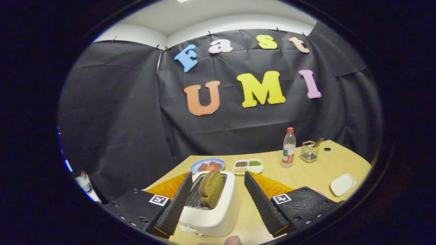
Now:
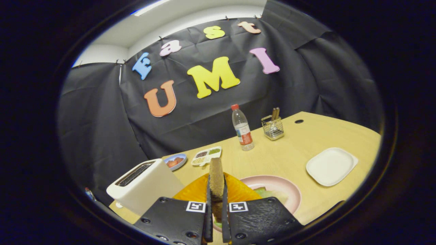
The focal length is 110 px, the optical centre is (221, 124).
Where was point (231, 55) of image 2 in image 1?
[281, 71]
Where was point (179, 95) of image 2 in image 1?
[223, 98]
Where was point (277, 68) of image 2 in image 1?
[319, 95]
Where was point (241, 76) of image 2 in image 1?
[287, 95]
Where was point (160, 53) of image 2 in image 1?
[209, 50]
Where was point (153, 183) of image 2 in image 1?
[232, 201]
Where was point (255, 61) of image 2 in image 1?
[302, 82]
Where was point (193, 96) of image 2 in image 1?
[238, 103]
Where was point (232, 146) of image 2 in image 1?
[271, 161]
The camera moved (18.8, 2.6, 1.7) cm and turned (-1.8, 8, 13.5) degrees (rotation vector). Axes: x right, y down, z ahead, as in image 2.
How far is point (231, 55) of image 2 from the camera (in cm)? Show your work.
Same point in image 1: (281, 71)
Lens distortion: too large to triangulate
Depth by eye ≈ 72.8 cm
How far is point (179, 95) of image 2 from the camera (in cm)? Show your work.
Same point in image 1: (223, 98)
Lens distortion: too large to triangulate
Depth by eye ≈ 79.6 cm
